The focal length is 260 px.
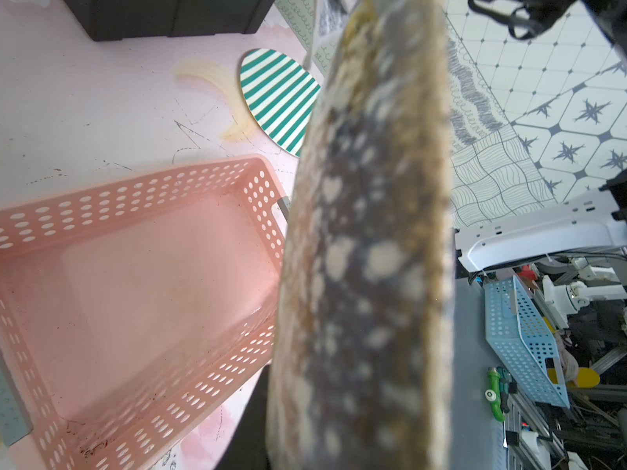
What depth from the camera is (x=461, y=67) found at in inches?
23.54

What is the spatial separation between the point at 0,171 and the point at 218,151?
0.771 ft

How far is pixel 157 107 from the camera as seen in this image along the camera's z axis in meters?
0.36

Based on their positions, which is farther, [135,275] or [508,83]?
[508,83]

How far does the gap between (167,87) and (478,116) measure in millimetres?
657

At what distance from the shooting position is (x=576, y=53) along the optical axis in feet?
1.68

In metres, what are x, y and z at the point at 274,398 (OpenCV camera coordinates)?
(-0.010, 0.039, 0.067)

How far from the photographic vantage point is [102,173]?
0.29 metres

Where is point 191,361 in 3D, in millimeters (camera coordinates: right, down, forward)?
(-140, 134, 295)

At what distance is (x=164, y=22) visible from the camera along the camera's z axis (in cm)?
37.7

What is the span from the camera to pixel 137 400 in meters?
0.26

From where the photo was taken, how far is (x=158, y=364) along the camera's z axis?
0.901ft

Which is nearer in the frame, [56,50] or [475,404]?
[56,50]

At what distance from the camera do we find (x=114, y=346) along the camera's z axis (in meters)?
0.26

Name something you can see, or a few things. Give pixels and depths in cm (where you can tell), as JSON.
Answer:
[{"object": "green-striped round mat", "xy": [277, 102], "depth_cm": 52.0}, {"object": "pink perforated basket", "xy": [112, 284], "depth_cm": 27.0}, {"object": "plate", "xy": [368, 243]}]

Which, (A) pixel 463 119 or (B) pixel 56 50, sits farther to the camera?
(A) pixel 463 119

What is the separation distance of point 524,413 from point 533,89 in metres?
0.73

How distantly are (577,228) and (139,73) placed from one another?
2.143ft
